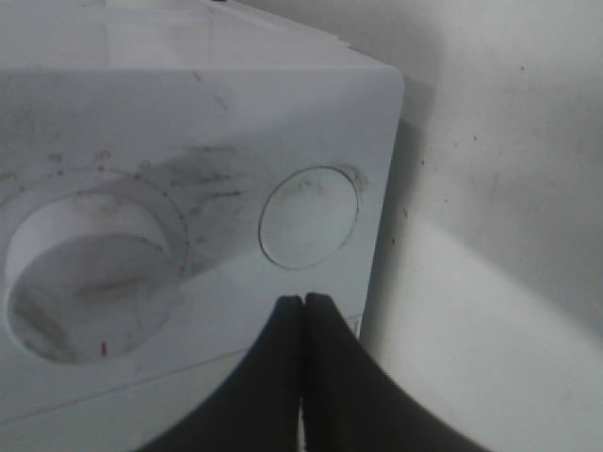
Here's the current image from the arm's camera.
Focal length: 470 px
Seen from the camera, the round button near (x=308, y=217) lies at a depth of 15 cm.
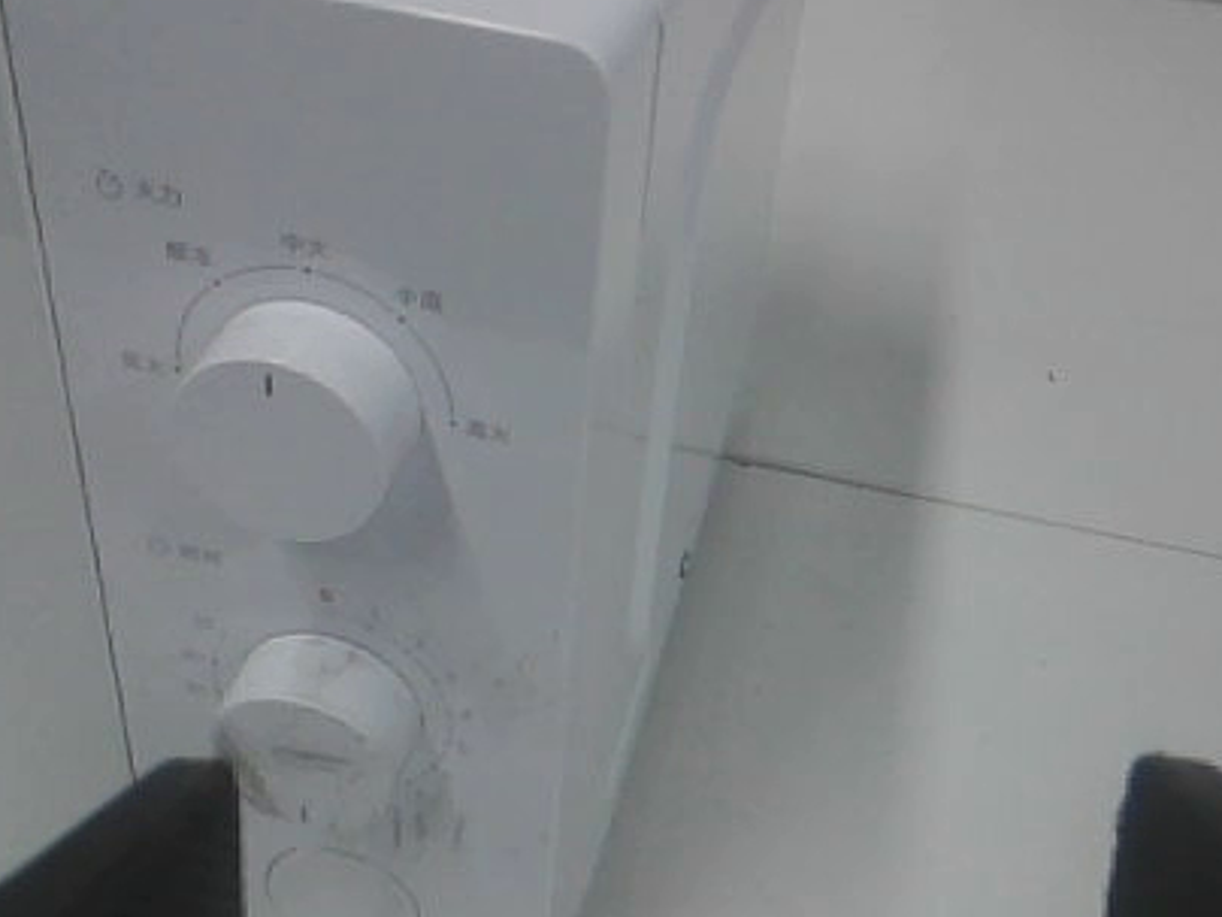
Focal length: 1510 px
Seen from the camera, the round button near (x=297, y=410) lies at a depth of 24 cm.
